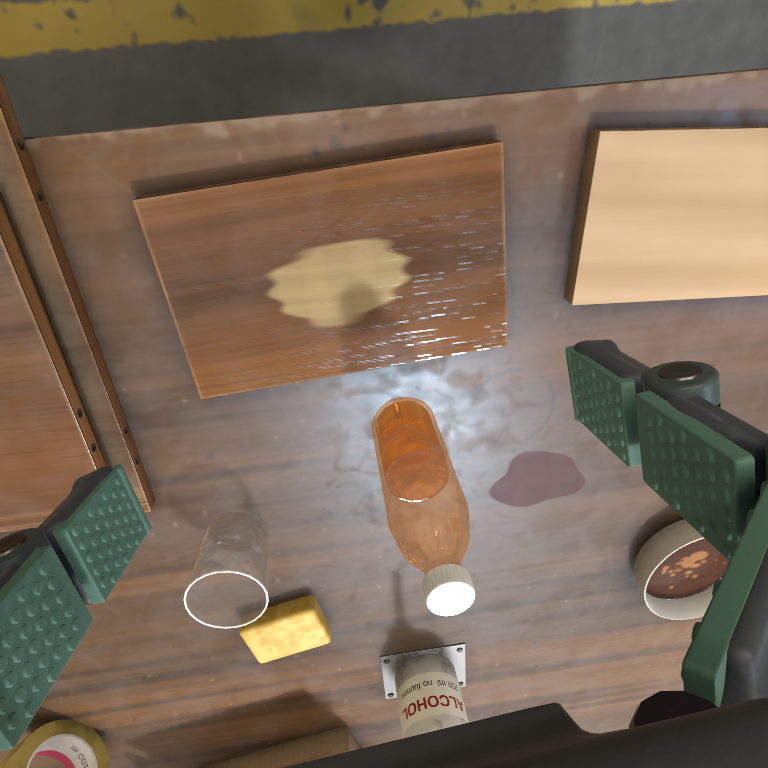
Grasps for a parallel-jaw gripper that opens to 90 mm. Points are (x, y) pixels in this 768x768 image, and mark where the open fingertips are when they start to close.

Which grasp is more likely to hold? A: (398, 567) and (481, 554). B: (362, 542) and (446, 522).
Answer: A

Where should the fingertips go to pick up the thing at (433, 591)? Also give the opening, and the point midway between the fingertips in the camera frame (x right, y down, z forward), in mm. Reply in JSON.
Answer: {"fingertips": [[400, 570], [479, 549]], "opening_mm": 52, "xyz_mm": [36, 112, 348]}

